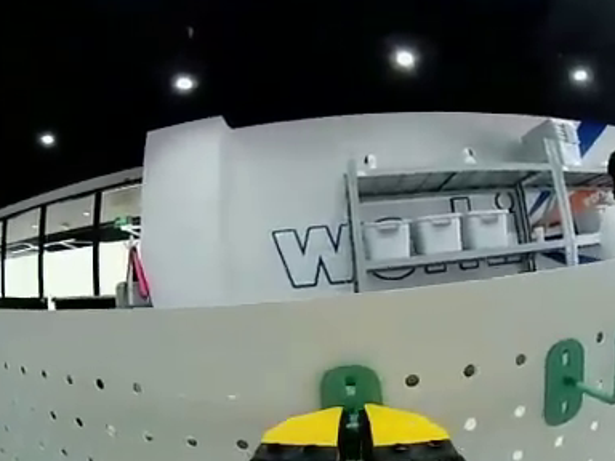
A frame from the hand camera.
i need the depth for the green hook at 349,388
A) 20 cm B) 12 cm
B

i need the depth for the white pegboard at 148,402
A) 9 cm B) 13 cm
B

i need the depth for pixel 518,405
A) 24 cm B) 6 cm C) 12 cm D) 3 cm
C

